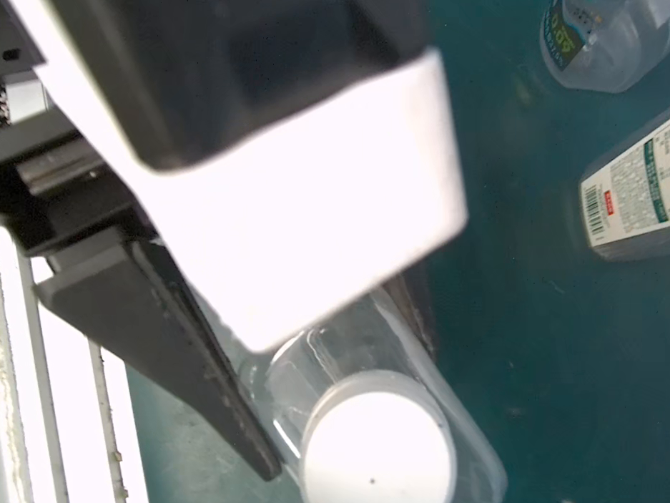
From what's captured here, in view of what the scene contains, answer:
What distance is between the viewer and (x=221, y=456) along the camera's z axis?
0.278m

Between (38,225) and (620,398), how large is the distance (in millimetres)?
298

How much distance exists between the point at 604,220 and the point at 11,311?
1.121 feet

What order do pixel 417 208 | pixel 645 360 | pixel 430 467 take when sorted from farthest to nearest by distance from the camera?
pixel 645 360 > pixel 430 467 > pixel 417 208

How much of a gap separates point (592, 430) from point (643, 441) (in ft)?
0.106

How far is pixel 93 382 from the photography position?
28.8 cm

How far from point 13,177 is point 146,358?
0.145 feet

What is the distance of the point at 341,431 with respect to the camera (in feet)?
0.357

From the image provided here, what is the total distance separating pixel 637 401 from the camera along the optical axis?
0.882 feet

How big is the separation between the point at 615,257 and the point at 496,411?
11.0cm

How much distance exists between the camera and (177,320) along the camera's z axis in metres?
0.116

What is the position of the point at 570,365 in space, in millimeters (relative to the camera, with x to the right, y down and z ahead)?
(144, 64, 274)

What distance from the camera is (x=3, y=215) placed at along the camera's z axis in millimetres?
107

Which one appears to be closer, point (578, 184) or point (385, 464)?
point (385, 464)

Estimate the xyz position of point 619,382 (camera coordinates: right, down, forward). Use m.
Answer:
(0.175, 0.074, 0.271)

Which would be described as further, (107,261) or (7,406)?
(7,406)

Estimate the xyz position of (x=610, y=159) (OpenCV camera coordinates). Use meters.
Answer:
(0.158, -0.049, 0.261)

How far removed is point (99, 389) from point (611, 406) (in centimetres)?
30.1

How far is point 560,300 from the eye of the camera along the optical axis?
0.919 ft

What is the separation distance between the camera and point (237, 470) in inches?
10.88

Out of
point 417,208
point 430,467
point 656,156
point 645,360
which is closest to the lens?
point 417,208

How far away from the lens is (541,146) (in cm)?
29.4

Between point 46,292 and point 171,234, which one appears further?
point 46,292
